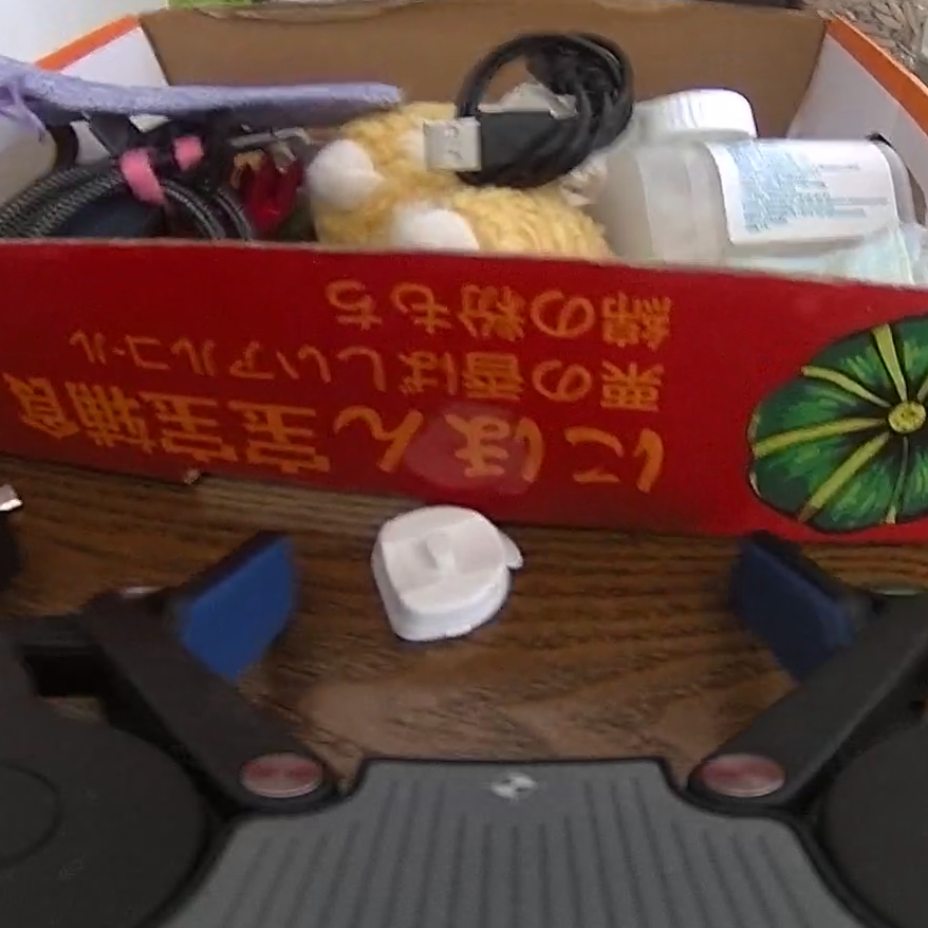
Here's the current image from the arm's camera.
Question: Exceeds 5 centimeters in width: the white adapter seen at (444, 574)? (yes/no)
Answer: No

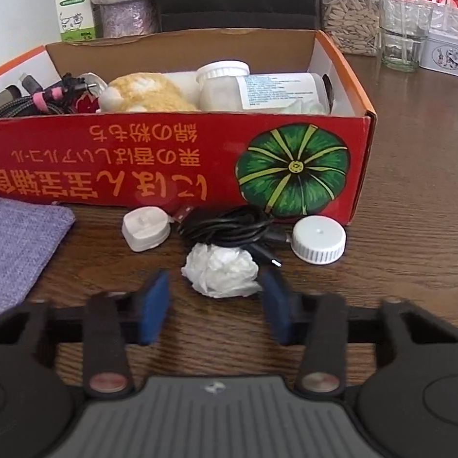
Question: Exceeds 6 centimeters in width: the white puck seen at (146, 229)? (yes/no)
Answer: No

